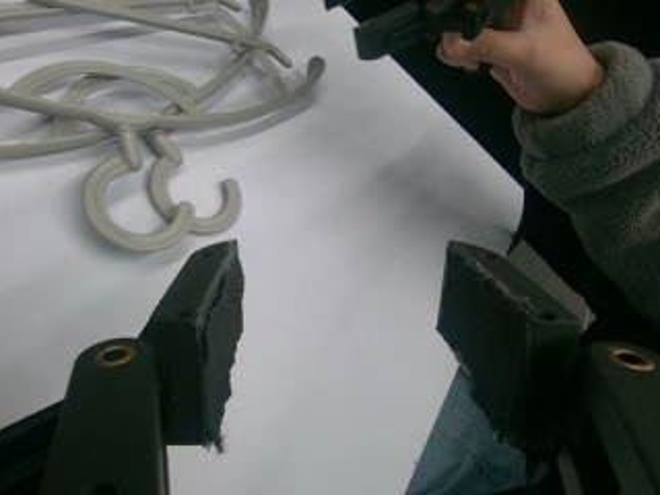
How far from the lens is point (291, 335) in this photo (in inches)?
11.79

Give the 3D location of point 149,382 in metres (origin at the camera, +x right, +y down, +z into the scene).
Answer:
(-0.025, 0.019, 0.060)

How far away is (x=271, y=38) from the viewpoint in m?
0.449

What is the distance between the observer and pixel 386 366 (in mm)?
332

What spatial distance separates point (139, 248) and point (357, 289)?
16.8 centimetres

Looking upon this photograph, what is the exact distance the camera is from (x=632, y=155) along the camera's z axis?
0.338m

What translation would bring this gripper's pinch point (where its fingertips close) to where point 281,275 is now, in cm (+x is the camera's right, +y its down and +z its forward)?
(-3.8, 1.2, 20.4)

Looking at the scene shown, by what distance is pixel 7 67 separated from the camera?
275mm

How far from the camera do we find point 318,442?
274 millimetres

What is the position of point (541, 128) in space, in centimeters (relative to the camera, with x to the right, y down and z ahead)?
(16.2, -9.2, 35.4)

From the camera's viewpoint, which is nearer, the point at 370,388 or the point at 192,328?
the point at 192,328

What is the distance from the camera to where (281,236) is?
0.334 m

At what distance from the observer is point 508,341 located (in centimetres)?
7.9

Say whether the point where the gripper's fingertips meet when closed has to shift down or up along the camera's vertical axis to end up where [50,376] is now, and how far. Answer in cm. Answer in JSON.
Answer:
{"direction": "down", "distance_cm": 5.6}

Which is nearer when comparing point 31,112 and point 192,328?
point 192,328

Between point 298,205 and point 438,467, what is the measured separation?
0.920ft

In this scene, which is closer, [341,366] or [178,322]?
[178,322]

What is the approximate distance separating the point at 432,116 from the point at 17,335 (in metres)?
0.479

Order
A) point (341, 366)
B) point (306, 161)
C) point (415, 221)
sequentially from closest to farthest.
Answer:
point (341, 366)
point (306, 161)
point (415, 221)

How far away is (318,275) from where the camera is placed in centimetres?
33.6

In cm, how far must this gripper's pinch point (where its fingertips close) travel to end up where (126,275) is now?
18.8

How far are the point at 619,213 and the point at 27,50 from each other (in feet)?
1.489

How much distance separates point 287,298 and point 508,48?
0.224m

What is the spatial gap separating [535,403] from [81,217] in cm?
26.0

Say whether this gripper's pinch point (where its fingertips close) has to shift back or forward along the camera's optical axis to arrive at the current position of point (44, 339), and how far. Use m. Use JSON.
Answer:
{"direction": "forward", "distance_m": 0.104}

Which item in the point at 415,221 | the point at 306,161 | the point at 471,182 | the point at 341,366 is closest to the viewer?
the point at 341,366

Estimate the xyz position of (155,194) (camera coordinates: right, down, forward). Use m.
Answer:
(-0.113, -0.034, 0.284)
